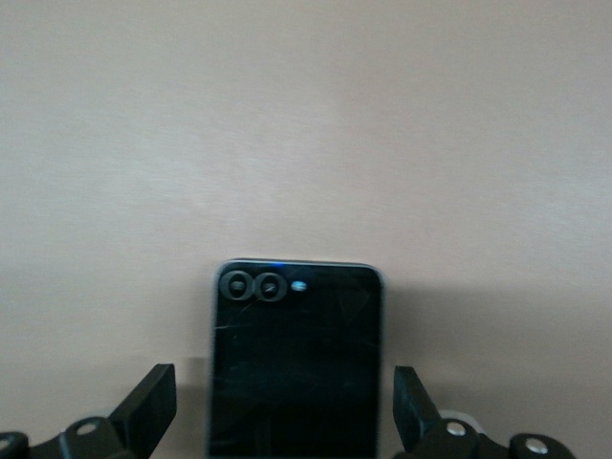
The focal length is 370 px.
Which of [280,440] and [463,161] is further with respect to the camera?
[463,161]

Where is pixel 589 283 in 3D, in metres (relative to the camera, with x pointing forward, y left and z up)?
(0.173, -0.132, -0.024)

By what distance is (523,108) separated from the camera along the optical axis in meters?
0.173

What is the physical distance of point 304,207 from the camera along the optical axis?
0.168 m

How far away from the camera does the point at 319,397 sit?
0.152 meters

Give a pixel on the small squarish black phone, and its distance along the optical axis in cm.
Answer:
(295,355), 15.2 cm

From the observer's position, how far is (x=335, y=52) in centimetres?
17.1

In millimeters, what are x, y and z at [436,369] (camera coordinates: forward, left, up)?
(169, -58, -62)

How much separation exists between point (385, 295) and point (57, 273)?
147mm

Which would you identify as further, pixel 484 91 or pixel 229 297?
pixel 484 91

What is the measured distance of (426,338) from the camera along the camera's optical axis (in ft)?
0.556

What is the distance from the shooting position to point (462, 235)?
17.1cm

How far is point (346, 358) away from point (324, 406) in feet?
0.072

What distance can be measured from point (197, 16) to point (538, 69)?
0.162 meters

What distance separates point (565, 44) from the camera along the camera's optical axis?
6.89 inches

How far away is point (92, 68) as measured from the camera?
0.166 metres

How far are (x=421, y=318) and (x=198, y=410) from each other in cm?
10.8
